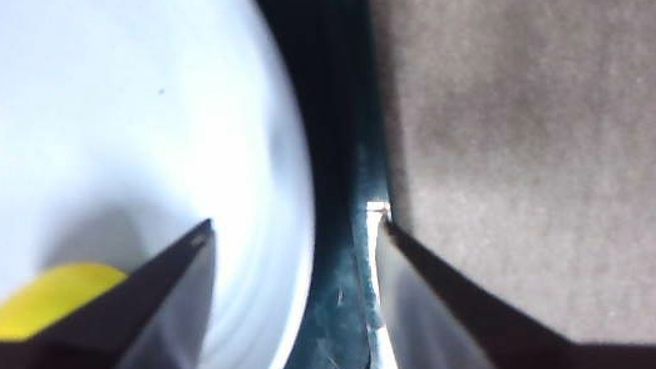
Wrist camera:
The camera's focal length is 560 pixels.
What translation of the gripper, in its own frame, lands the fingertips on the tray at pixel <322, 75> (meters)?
0.01 m right, then 0.03 m up, then 0.04 m forward.
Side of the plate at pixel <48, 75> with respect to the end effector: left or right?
Left.
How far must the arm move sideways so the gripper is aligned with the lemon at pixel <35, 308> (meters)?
0.07 m left.
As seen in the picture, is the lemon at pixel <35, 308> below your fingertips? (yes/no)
Yes.
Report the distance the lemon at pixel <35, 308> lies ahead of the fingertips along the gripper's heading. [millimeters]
16 mm.
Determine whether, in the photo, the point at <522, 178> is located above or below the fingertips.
Above.
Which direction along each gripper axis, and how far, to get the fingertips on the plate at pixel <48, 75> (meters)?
0.08 m left, then 0.02 m up, then 0.06 m forward.
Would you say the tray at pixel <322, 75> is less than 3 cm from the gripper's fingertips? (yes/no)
No.
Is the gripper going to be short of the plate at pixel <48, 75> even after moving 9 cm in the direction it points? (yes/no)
No.
